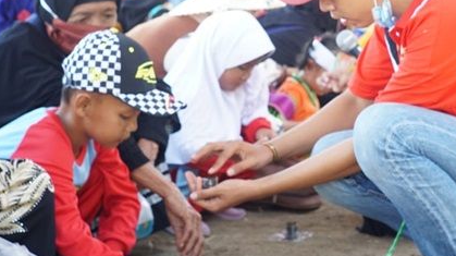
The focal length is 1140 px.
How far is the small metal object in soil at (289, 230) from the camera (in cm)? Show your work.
Edge pixels: (272, 234), (312, 236)
Real size ≈ 15.0 cm
Size in the image = √((312 - 272)² + (236 - 234)²) = 40 px
Distance from the camera = focal length · real size / size in the image = 1140 · 15.0 / 40 = 427.5 cm
